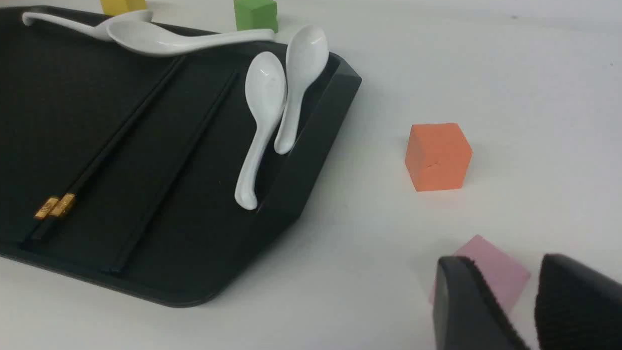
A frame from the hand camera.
Say which is nearer to the lens: point (396, 14) or the pink block @ (493, 273). Answer in JSON.
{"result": "pink block @ (493, 273)"}

How far from the camera would you say point (547, 114) is? (Unit: inches) Answer in JSON.
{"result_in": 15.3}

what depth is point (493, 324) at
(Unit: inches) Answer in JSON.
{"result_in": 3.1}

Give the depth of point (298, 169) relative to the camera. (Unit: inches) Answer in JSON.
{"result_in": 11.5}

